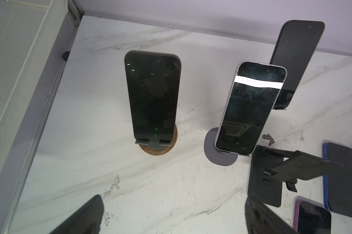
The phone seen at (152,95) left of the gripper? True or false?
true
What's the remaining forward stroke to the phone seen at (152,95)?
138 millimetres more.
